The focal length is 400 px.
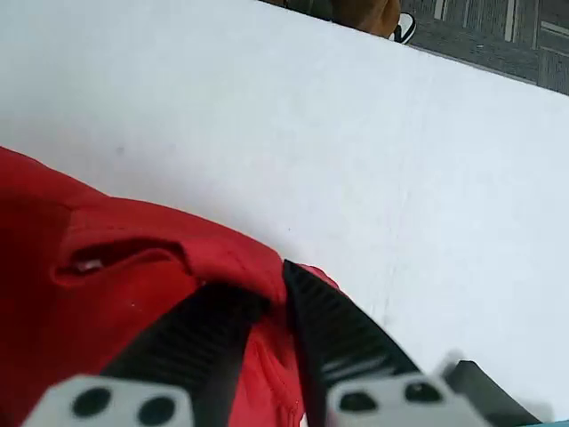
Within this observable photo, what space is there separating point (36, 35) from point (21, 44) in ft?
0.040

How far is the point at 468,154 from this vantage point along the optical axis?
32.6 cm

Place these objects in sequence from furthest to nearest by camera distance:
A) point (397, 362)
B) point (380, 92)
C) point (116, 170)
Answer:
point (380, 92)
point (116, 170)
point (397, 362)

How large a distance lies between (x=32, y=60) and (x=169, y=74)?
0.326ft

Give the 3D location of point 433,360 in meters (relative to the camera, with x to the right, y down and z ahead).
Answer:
(0.101, 0.105, 0.289)

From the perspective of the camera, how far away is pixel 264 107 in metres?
0.313

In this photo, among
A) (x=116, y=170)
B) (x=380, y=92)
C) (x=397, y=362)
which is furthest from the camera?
(x=380, y=92)

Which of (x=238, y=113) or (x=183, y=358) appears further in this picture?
(x=238, y=113)

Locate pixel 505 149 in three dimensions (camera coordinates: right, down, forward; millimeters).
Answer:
(175, -53, 332)

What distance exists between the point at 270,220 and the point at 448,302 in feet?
0.479

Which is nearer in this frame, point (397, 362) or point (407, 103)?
point (397, 362)

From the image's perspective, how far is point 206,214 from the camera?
290 mm

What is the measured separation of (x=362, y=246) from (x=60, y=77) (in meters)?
0.256

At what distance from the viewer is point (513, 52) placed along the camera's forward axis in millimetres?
1254

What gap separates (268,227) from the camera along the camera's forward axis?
0.294m

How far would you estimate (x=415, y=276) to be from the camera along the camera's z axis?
300 millimetres

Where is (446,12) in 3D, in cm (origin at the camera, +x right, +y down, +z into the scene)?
(47.9, -62.7, 125.6)

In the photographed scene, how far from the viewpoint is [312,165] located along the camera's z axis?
0.308m

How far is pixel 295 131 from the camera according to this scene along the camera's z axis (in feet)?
1.023

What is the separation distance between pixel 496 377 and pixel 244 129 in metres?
0.261

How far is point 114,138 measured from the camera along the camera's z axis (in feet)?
0.960

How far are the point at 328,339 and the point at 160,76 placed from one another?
273 mm
